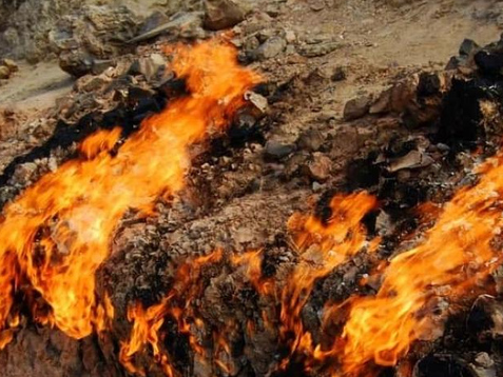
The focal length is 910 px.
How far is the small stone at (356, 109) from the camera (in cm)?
897.7
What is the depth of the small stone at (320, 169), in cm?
843.0
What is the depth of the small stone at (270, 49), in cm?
1096.9
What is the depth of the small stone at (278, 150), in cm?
903.9
